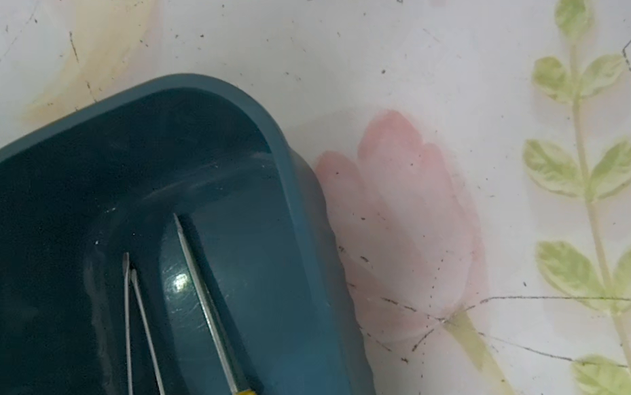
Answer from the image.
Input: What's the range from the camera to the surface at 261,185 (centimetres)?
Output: Maybe 24.9 centimetres.
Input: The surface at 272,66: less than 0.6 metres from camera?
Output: Yes.
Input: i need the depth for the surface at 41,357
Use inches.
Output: That's 9.6 inches.
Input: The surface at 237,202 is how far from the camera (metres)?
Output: 0.253 metres, roughly.
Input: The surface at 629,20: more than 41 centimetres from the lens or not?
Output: No.
